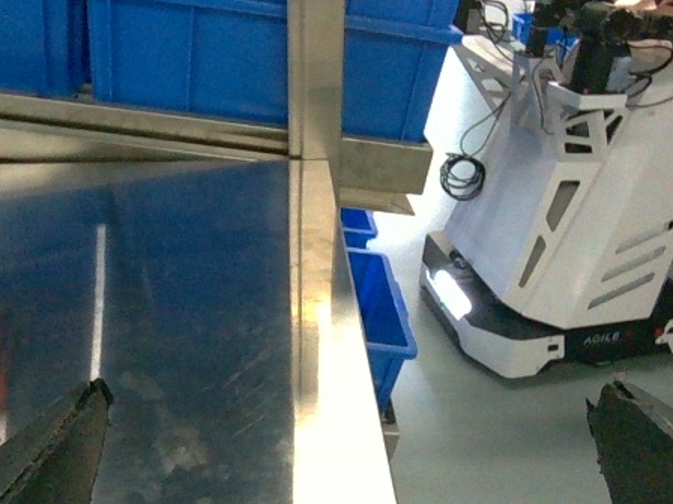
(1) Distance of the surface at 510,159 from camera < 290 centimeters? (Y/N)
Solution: Y
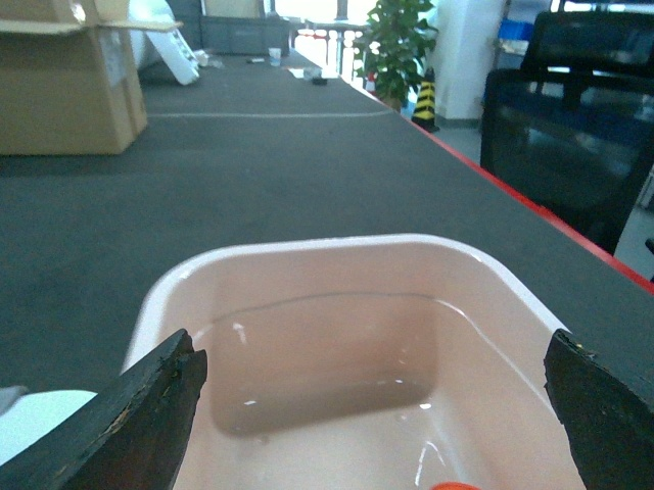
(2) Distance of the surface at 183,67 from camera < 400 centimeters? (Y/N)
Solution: Y
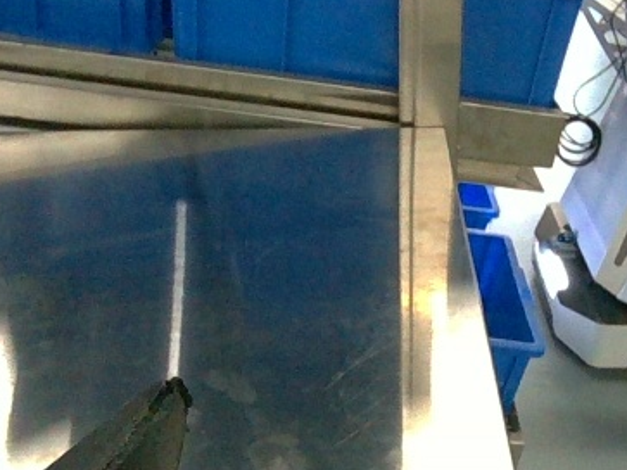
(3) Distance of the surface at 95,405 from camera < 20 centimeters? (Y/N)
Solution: N
